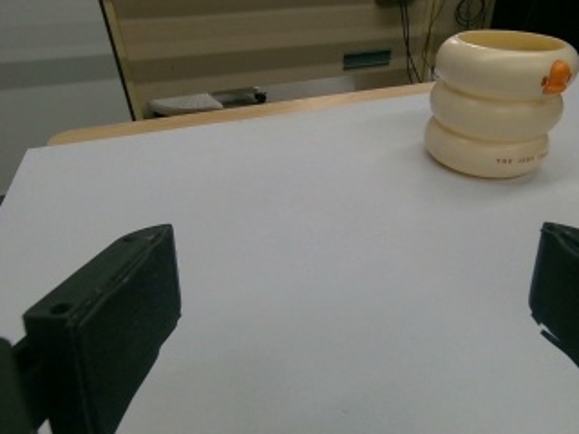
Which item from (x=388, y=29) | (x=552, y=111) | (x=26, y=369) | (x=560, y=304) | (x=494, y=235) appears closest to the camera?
(x=26, y=369)

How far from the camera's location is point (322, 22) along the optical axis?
1423mm

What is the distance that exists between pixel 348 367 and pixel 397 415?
0.097ft

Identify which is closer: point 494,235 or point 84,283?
point 84,283

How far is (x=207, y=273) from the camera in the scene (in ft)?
0.781

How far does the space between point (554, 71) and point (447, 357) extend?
21.1cm

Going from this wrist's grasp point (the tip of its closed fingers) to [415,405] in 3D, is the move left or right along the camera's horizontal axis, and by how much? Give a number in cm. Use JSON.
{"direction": "right", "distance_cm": 3.8}

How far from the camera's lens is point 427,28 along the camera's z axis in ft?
5.088

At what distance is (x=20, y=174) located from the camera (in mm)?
349

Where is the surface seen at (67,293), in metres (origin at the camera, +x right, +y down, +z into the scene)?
(-0.036, 0.013, 0.066)

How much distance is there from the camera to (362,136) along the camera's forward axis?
0.393 metres

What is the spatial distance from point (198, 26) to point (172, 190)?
46.59 inches

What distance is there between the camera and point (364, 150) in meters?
0.368

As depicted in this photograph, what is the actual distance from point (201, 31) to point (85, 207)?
1199 mm

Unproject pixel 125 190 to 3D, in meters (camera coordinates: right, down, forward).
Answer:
(-0.130, -0.021, 0.321)

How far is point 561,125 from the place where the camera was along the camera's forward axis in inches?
15.93

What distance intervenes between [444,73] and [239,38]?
1225 mm

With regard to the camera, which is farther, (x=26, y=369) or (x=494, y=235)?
(x=494, y=235)

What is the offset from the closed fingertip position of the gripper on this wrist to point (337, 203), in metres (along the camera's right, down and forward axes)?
(0.020, -0.018, 0.182)

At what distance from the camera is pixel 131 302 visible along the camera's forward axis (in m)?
0.074

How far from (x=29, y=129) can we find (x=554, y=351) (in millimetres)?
1516

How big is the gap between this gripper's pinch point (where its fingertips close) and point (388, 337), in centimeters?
10.3

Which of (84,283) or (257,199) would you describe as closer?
(84,283)

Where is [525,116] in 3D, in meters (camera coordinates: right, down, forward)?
(0.174, -0.074, 0.279)

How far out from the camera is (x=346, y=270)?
0.236 metres

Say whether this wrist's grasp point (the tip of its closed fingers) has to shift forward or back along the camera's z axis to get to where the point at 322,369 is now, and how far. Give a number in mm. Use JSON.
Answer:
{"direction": "forward", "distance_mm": 69}

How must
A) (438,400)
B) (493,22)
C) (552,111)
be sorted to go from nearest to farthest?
(438,400), (552,111), (493,22)
